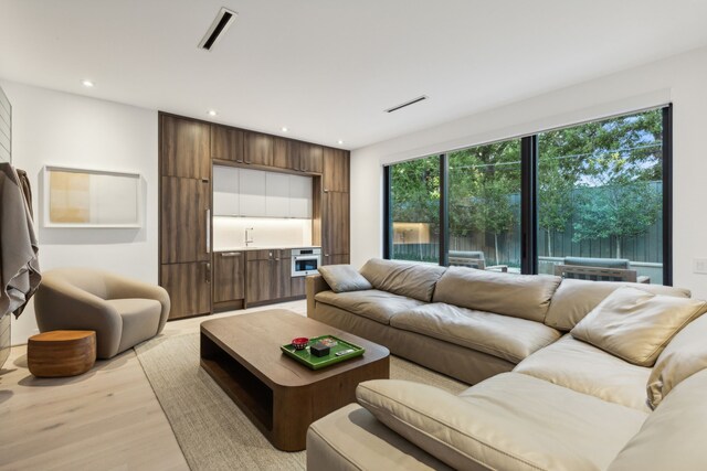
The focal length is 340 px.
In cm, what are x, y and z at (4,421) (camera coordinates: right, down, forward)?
(-217, 116, 209)

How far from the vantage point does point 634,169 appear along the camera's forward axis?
316 centimetres

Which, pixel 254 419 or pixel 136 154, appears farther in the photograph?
pixel 136 154

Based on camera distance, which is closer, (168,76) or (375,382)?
(375,382)

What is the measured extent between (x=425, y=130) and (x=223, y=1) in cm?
332

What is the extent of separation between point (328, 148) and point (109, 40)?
11.9ft

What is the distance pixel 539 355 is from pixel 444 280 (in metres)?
1.53

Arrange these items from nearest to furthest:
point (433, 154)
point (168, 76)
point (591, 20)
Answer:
point (591, 20), point (168, 76), point (433, 154)

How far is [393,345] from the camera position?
3.11 meters

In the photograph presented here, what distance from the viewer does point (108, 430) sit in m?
2.02

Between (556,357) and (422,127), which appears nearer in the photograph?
(556,357)

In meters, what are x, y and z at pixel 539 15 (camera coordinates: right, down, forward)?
(1.29, -1.52, 2.32)

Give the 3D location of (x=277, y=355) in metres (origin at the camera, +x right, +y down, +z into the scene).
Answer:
(-0.49, 0.79, 2.19)

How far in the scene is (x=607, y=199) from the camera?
3324mm

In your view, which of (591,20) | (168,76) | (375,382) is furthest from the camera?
(168,76)

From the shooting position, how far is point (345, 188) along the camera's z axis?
20.3ft

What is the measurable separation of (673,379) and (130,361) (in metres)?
3.75

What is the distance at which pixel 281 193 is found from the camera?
562 centimetres

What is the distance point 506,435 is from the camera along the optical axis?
772mm

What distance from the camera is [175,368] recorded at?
9.42 ft

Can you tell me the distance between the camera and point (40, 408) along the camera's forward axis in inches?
88.3

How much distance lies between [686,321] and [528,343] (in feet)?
2.69

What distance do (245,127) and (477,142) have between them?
3228 millimetres
